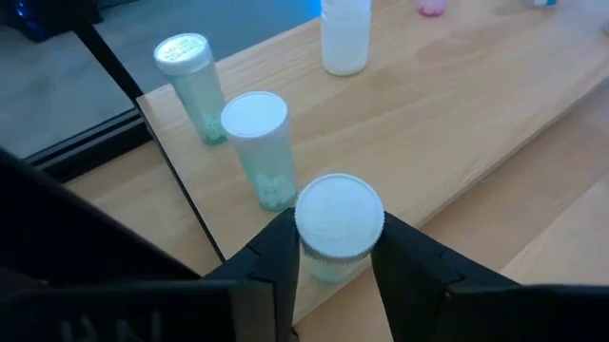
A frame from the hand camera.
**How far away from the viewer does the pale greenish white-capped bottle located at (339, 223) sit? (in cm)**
8.8 cm

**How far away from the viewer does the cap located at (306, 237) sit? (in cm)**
8.8 cm

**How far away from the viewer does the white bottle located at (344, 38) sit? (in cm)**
20.6 cm

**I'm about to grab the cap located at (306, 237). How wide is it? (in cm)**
2.6 cm

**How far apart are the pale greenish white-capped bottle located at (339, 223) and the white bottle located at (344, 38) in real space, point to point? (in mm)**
158 mm

